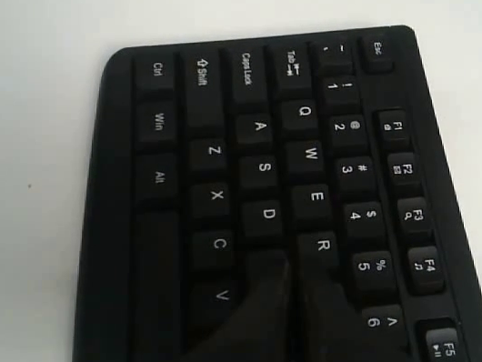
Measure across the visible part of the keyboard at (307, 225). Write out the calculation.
True size ≈ 14.1 cm
Endpoints: (84, 226), (462, 225)
Size in pixels = sqrt((462 - 84)^2 + (226 - 225)^2) = 378 px
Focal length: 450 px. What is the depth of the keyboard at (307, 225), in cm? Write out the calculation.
Distance from the camera = focal length * true size / size in pixels = 450 * 14.1 / 378 = 16.8 cm
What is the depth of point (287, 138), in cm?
17.8
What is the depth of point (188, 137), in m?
0.176
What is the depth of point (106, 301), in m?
0.156
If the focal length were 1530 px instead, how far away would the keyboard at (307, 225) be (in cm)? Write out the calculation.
Distance from the camera = focal length * true size / size in pixels = 1530 * 14.1 / 378 = 57.1 cm
